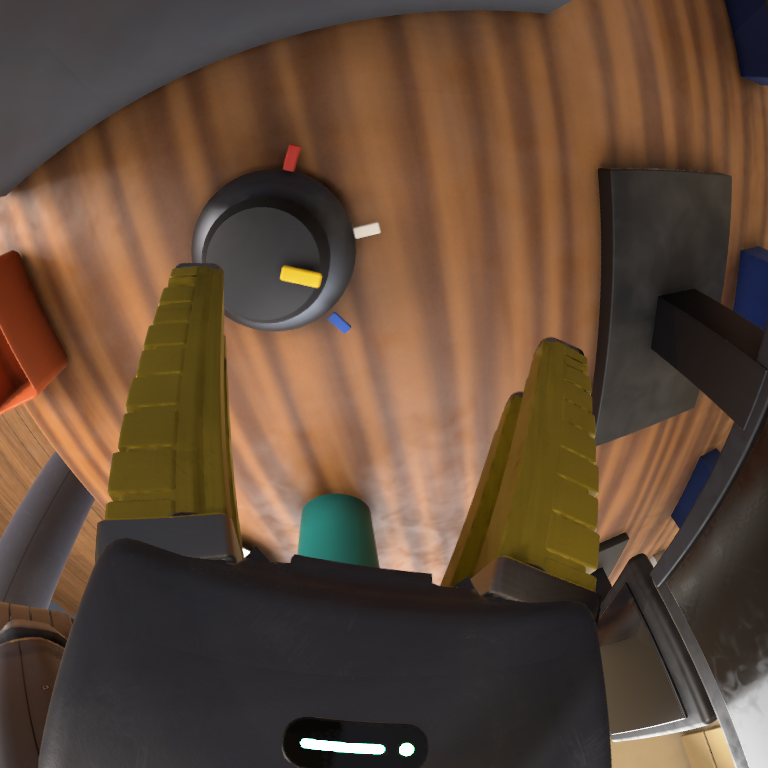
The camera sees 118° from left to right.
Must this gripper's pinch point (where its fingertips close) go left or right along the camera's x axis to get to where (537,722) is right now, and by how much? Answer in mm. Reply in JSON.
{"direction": "right", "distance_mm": 25}

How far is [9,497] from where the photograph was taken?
1394 millimetres

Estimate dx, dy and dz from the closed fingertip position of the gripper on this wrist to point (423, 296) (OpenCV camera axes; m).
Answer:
(0.034, -0.053, 0.143)

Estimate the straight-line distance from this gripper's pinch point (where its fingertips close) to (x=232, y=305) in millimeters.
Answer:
136

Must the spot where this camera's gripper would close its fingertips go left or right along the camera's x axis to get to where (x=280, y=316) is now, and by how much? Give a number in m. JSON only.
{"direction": "left", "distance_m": 0.067}

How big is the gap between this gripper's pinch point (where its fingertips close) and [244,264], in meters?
0.124

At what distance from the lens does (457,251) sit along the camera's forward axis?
10.67 inches

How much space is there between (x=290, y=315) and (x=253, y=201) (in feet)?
0.265

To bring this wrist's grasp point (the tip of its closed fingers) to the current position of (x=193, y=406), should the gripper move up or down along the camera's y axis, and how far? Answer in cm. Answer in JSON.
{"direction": "down", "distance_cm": 2.2}

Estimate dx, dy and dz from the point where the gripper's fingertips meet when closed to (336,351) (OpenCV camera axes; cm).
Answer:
(-3.7, -1.0, 16.1)

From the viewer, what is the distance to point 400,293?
0.286 metres

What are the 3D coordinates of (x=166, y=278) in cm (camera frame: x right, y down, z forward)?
(-17.3, -8.4, 25.4)

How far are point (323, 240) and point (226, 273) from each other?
66 mm

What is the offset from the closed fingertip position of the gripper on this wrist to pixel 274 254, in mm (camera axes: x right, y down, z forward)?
(-65, -63, 69)

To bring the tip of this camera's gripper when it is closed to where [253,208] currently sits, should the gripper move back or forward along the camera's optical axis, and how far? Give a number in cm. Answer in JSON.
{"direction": "forward", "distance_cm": 5.5}

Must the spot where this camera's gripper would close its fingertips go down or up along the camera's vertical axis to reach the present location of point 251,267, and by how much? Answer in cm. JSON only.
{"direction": "up", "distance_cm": 5.7}

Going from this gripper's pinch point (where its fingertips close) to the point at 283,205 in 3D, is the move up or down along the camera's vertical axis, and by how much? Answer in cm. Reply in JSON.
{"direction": "up", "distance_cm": 9.3}

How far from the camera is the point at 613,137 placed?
0.222m

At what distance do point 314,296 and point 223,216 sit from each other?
81mm

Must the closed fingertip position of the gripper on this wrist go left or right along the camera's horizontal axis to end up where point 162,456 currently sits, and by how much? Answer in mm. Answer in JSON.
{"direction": "left", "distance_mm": 40}
